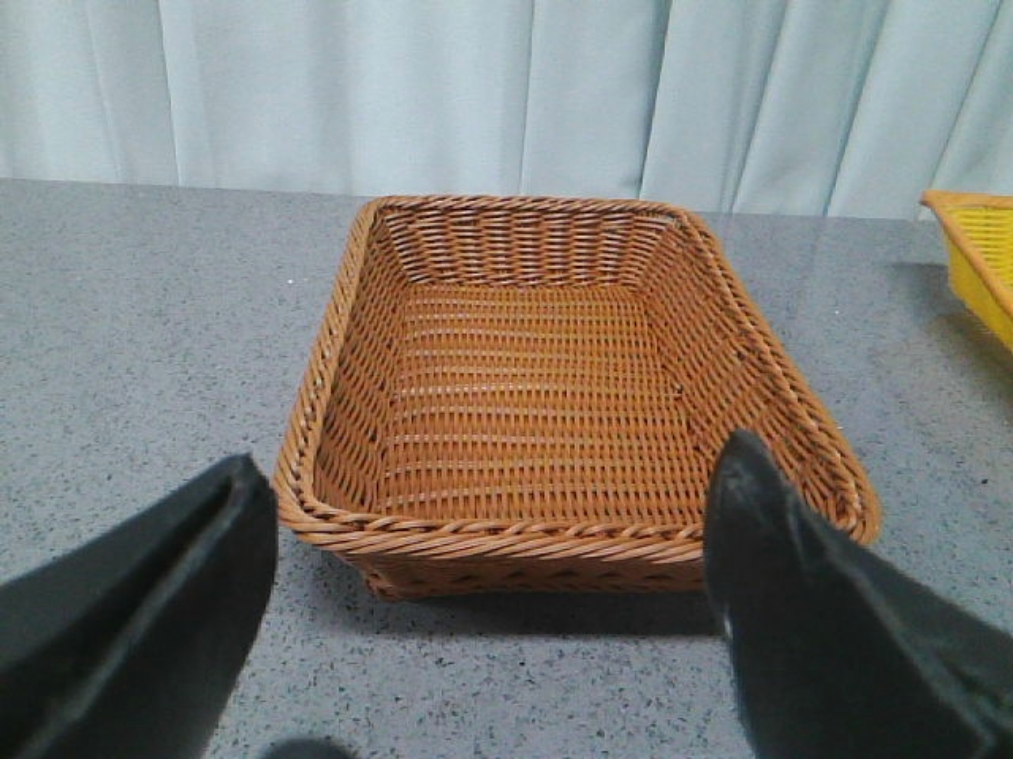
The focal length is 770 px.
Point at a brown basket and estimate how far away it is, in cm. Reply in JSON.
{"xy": [535, 370], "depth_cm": 47.8}
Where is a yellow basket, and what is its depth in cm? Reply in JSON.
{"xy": [975, 220], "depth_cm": 60.5}
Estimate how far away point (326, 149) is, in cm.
70.7
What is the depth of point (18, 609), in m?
0.068
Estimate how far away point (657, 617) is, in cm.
33.8
